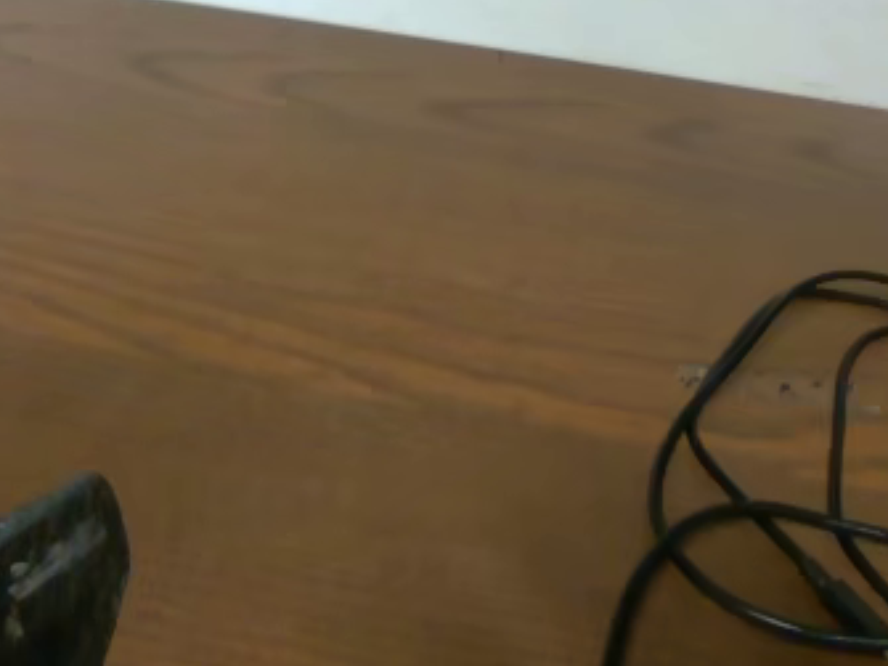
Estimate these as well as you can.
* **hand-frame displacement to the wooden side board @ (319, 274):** Left 3.7 in / down 3.8 in / forward 10.4 in
